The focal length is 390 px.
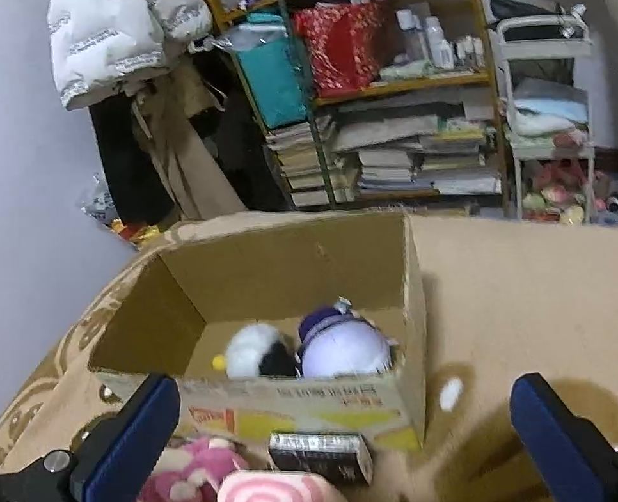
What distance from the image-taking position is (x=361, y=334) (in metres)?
0.29

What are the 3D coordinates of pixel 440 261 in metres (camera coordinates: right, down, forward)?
(0.136, 0.011, 0.395)

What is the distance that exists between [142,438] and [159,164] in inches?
47.79

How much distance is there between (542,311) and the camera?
0.975ft

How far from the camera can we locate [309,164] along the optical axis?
1.14 metres

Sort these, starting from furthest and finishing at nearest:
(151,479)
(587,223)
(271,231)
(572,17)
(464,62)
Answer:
1. (464,62)
2. (587,223)
3. (572,17)
4. (271,231)
5. (151,479)

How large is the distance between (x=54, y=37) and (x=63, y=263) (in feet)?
2.43

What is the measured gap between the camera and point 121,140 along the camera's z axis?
3.491 ft

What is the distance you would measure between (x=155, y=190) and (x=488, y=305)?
3.607ft

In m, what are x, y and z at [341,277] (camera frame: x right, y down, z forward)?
(0.029, 0.023, 0.342)

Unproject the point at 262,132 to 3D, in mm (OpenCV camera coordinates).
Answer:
(-148, -368, 1189)

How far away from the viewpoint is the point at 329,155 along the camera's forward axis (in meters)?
1.09

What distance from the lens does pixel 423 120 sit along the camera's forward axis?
1010 millimetres

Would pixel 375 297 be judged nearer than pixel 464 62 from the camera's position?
Yes

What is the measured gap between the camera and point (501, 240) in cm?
38.7

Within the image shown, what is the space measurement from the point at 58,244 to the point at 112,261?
8.94 inches

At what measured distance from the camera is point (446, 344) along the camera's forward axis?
312mm

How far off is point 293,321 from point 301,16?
0.85 metres

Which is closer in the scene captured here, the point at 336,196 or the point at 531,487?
the point at 531,487

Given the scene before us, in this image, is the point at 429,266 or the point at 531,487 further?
the point at 429,266

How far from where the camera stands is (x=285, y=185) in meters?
1.28

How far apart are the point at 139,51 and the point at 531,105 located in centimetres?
91.0

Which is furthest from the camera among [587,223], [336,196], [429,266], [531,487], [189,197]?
[189,197]
